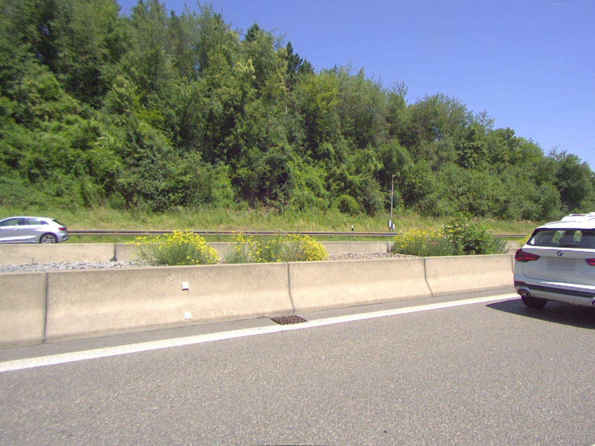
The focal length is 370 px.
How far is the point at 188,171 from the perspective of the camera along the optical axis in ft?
102

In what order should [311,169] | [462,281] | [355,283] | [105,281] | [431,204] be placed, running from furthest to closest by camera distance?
[431,204] > [311,169] > [462,281] > [355,283] > [105,281]

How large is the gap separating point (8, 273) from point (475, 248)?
393 inches

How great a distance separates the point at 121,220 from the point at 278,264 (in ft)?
74.9

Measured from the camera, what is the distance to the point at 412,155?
54.6m

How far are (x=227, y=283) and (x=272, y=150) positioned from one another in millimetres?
33400

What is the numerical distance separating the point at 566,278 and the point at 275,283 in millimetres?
4363

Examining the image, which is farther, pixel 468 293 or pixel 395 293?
pixel 468 293

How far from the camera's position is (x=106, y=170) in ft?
97.6

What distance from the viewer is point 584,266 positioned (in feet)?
16.1

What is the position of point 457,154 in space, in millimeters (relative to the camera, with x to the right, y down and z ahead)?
(29150, -12103, 67304)

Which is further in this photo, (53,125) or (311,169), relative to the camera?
(311,169)

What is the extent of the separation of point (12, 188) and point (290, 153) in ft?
86.9

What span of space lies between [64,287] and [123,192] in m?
30.4

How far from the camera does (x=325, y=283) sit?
673 centimetres

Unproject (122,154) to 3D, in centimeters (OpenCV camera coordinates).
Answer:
(-1607, -608, 3341)

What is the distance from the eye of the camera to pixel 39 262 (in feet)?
19.6

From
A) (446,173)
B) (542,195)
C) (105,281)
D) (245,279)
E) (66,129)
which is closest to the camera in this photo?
(105,281)

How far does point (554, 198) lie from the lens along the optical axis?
7638 centimetres

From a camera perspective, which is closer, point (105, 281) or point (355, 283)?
point (105, 281)

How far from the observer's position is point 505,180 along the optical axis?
2352 inches

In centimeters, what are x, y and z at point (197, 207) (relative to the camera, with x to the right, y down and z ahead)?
(-817, -121, 2970)

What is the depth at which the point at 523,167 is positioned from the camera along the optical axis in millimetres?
67649
